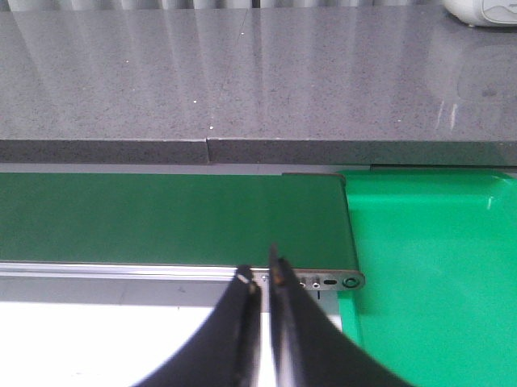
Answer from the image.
- Could you estimate how far the green tray at pixel column 433, row 314 is from the camera? Reply in plain English.
- Roughly 42 cm.
- side-to-side offset of the green tray at pixel column 433, row 314 from fingertips
Reply in plain English.
- I'd say 18 cm right.
- up/down in my cam frame to face the green tray at pixel column 433, row 314
Reply in plain English.
- Move down in the image.
